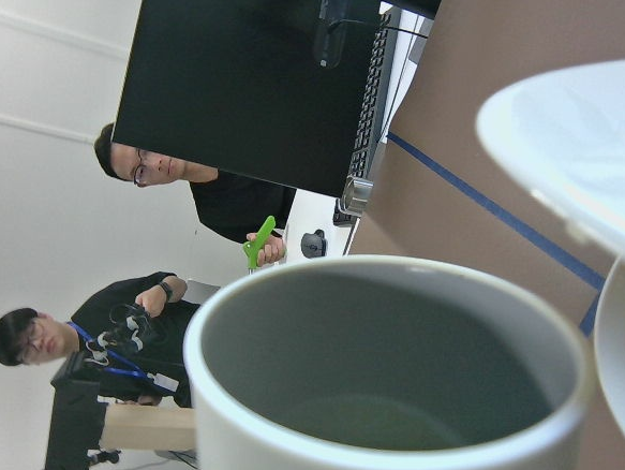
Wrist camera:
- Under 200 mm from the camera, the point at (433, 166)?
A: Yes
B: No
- B: No
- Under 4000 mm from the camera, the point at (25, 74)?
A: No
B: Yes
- B: Yes
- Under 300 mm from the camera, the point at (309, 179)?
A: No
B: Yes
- A: No
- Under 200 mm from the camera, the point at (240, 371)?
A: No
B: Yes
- B: Yes
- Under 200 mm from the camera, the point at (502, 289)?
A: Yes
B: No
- A: Yes
